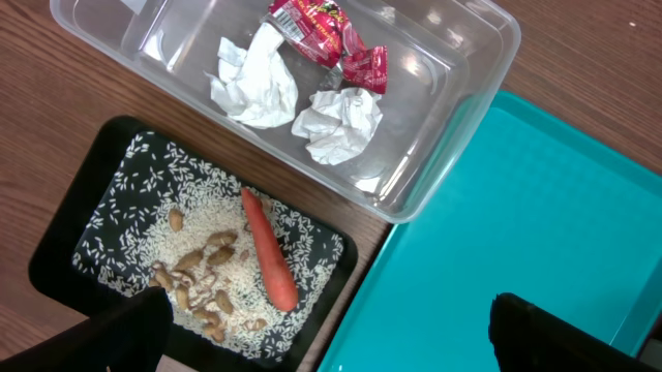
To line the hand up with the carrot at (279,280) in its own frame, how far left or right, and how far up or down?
left by 5.1 centimeters, down by 15.4 centimeters

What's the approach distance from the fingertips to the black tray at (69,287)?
19.1 centimeters

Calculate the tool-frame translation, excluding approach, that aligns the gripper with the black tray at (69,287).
left by 27.1 centimeters, down by 17.3 centimeters

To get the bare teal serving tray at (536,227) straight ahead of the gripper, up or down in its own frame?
down

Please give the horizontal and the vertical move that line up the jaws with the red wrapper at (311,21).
left by 2.0 centimeters, up by 7.4 centimeters

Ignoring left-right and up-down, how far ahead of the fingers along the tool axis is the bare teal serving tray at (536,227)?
24.0 centimeters

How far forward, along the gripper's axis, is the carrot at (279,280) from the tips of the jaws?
18.4 centimeters

